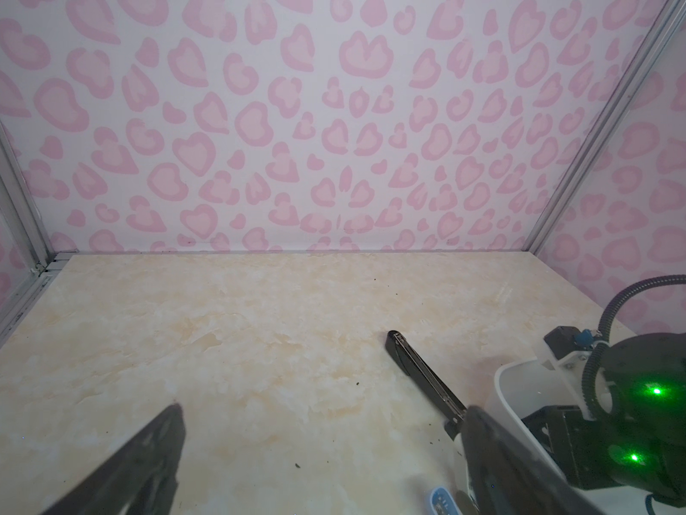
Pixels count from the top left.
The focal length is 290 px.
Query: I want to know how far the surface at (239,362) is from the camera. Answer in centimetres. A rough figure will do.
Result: 41
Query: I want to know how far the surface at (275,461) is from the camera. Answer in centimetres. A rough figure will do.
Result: 32
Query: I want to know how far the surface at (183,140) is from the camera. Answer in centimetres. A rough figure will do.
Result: 50
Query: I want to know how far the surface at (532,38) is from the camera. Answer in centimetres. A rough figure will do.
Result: 59
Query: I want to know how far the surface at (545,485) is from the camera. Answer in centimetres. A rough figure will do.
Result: 7
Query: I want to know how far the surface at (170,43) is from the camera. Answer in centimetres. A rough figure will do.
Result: 43
